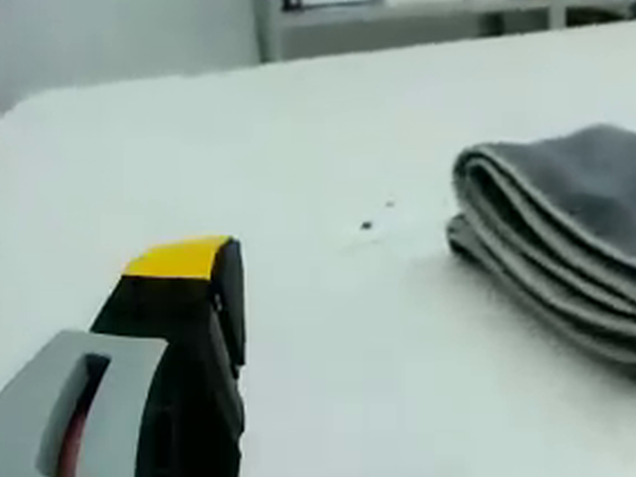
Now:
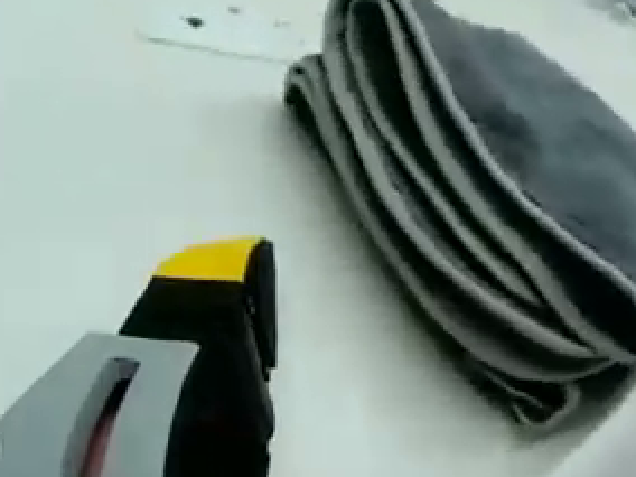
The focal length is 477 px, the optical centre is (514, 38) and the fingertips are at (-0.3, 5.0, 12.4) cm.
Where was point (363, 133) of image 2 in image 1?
[506, 252]
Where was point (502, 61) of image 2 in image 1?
[586, 156]
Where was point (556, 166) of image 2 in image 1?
out of view
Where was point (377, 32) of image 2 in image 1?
[489, 183]
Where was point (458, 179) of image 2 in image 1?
[573, 256]
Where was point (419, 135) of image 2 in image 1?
[540, 238]
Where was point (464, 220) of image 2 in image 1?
[585, 279]
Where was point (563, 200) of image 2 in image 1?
out of view
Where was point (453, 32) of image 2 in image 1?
[540, 156]
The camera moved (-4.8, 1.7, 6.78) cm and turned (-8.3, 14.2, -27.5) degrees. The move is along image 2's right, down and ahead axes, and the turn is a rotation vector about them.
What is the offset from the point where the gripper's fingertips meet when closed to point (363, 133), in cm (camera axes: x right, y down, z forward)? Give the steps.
Same point in image 1: (506, 252)
Lens distortion: too large to triangulate
Estimated depth ≈ 15.1 cm
Right of the camera ≈ -5.0 cm
Down from the camera ≈ 3.2 cm
Offset = (right, down, depth) - fingertips = (-5.0, 3.2, 15.1) - (-0.3, 5.0, 12.4) = (-4.7, -1.8, 2.7) cm
Would closing now pinch that exact spot? no
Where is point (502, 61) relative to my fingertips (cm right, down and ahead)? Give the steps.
Same point in image 1: (586, 156)
Lens distortion: small
Without the rotation = (586, 156) rotated by (8.3, -14.2, 27.5) degrees = (426, 79)
Shift in x = 426 - 502 = -76 px
Pixels from centre = 426 - 514 = -88 px
Depth = (focal length * move right - pixels from centre * move ahead) / shift = (477 * (-4.8) - (-88) * 6.78) / (-76) = (-2289.6 - (-596.64)) / (-76) = -1692.96 / (-76) = 22.3 cm
Right of the camera = (x - centre x) * depth / focal length = (502 - 514) * 22.3 / 477 = -0.6 cm
Down from the camera = (y - centre y) * depth / focal length = (61 - 38) * 22.3 / 477 = 1.1 cm
Offset = (right, down, depth) - fingertips = (-0.6, 1.1, 22.3) - (-0.3, 5.0, 12.4) = (-0.3, -3.9, 9.9) cm
Would closing now pinch that exact spot? no
